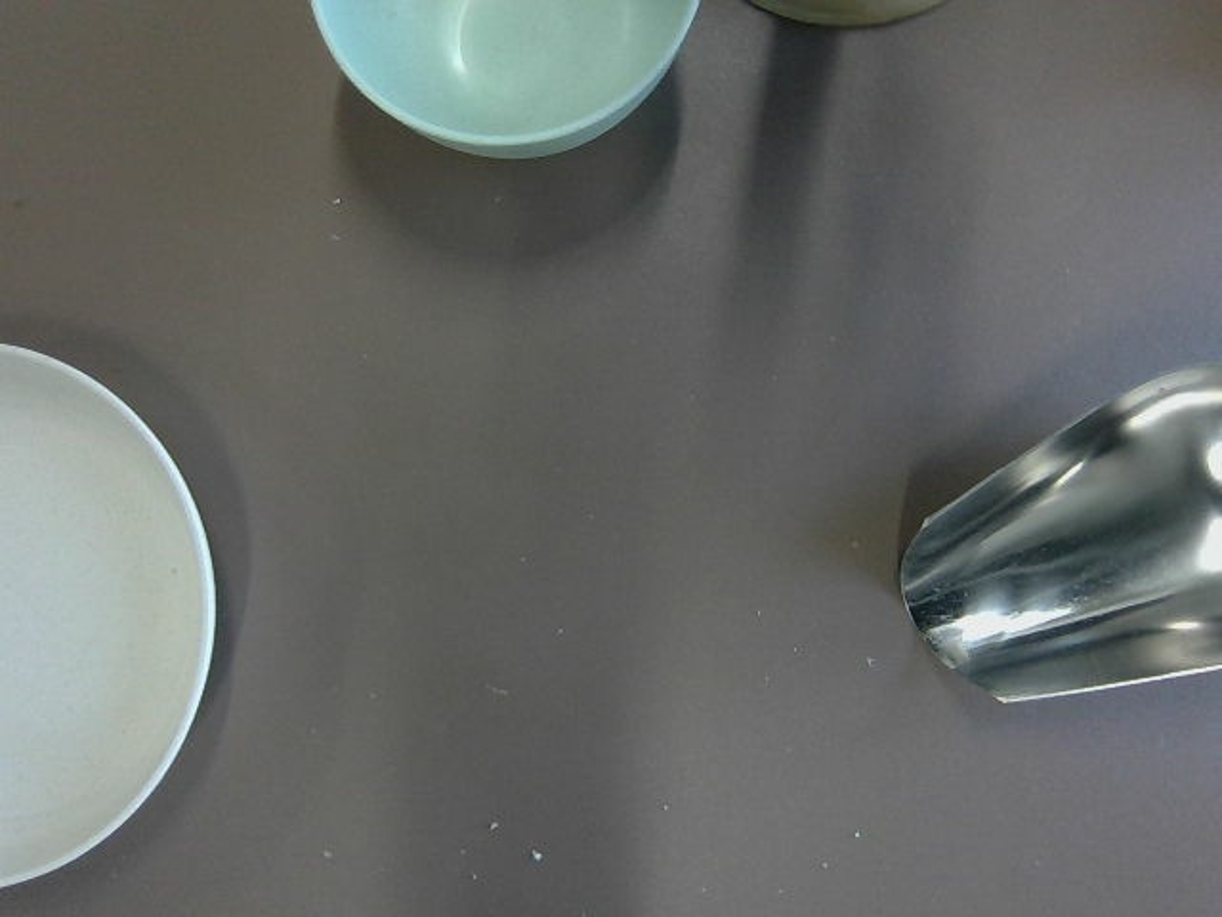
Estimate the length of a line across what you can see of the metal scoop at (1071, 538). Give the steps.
Real size ≈ 9.0 cm
Opposite edges: (1054, 434), (1097, 688)
Size in the image = √((1097 - 1054)² + (688 - 434)²) = 258 px
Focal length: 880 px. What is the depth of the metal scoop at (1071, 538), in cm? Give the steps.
Distance = focal length × real size / size in the image = 880 × 9.0 / 258 = 30.7 cm
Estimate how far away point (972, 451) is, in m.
0.330
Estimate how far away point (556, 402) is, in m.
0.340
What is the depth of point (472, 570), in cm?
33.8
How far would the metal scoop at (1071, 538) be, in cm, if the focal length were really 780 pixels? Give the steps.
Distance = focal length × real size / size in the image = 780 × 9.0 / 258 = 27.2 cm
